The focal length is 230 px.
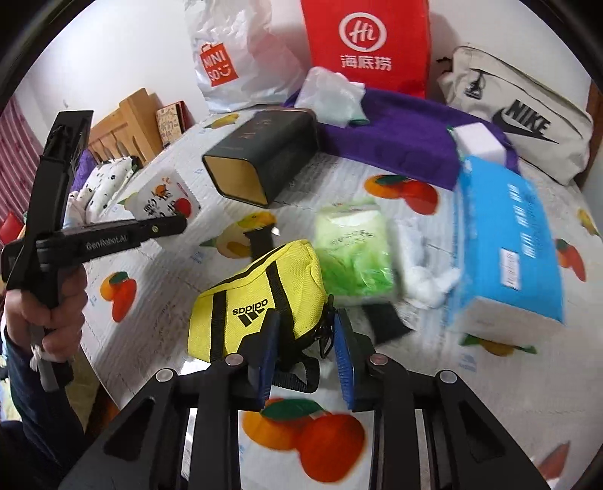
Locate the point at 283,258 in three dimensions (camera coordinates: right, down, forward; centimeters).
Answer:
(-1.5, 0.1, 15.5)

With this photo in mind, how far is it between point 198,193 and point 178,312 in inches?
6.57

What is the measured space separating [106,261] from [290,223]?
0.870 feet

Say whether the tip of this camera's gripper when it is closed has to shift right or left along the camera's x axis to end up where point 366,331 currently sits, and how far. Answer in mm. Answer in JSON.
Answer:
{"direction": "right", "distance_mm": 40}

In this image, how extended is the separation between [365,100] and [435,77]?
190 mm

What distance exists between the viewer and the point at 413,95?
0.318 m

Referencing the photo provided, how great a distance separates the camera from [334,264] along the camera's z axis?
0.152 meters

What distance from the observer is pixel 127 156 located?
35.25 inches

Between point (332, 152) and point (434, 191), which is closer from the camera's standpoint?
point (434, 191)

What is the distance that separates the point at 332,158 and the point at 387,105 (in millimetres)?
208

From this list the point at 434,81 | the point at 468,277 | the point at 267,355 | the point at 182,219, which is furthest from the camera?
the point at 434,81

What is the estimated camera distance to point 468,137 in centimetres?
21.8

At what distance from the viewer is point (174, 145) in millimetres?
396

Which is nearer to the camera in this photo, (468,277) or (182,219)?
(468,277)

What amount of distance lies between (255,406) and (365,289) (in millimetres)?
102

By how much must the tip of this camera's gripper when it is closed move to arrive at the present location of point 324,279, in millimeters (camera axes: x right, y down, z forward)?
(10, -22, 20)

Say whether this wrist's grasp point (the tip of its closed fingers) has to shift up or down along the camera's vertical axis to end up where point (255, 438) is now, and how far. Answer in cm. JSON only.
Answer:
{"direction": "down", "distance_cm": 8.5}

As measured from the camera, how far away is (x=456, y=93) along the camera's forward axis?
0.277m

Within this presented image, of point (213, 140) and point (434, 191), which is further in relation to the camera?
point (213, 140)

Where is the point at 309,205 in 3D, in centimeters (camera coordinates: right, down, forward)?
(0.3, -5.1, 23.1)

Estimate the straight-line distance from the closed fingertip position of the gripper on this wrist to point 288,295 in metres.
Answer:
0.020

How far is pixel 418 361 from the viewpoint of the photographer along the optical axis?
5.27 inches

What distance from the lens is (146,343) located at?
0.539 ft

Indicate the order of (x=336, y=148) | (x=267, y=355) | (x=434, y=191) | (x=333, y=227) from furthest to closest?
(x=336, y=148) > (x=434, y=191) > (x=333, y=227) > (x=267, y=355)

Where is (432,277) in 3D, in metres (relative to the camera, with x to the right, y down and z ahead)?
(0.093, 0.015, 0.153)

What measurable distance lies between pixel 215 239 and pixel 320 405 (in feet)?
0.583

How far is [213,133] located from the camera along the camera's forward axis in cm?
38.4
